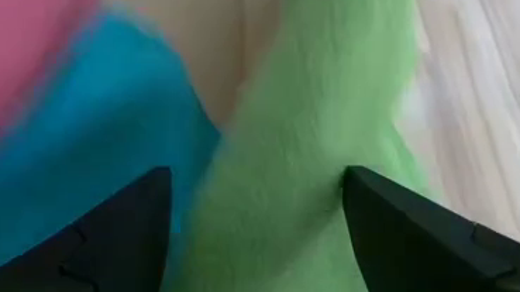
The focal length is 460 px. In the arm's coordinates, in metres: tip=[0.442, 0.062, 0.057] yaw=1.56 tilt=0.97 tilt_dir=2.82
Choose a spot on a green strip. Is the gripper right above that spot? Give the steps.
Green strip: pixel (317, 117)
Where the gripper would land: (265, 184)
Gap right in the picture ≈ 0.006 m
Gap up in the picture ≈ 0.012 m
Picture right, in the arm's axes = (cos(yaw), sin(yaw)) = (cos(1.56), sin(1.56)) = (0.011, 1.000)
Picture up, in the arm's axes = (-sin(yaw), cos(yaw)) = (-1.000, 0.011)
Move = gap right · picture right + gap up · picture up = 0.006 · (0.011, 1.000) + 0.012 · (-1.000, 0.011) = (-0.012, 0.006) m
New position = tip + move = (0.442, 0.062) + (-0.012, 0.006) = (0.430, 0.068) m
Distance to move = √((-0.012)² + 0.006²) = 0.013 m
Lined up (within 0.02 m)? 0.013 < 0.02, so yes
